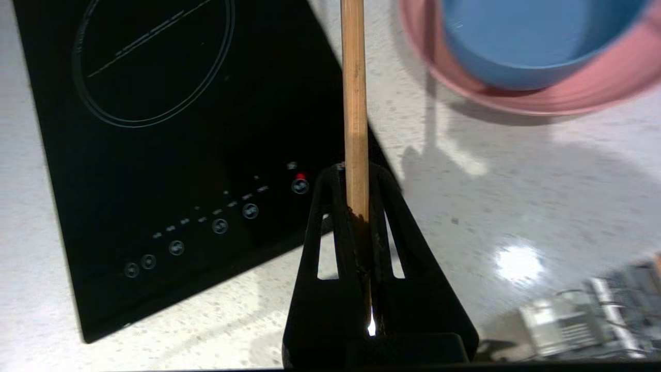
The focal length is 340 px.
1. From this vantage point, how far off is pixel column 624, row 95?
20.7 cm
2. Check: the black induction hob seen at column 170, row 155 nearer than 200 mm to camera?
Nope
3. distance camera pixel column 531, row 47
22.2 cm
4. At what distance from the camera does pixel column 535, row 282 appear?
22.5 cm
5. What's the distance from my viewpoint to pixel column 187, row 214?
30.4 cm
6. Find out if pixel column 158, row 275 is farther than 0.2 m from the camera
Yep
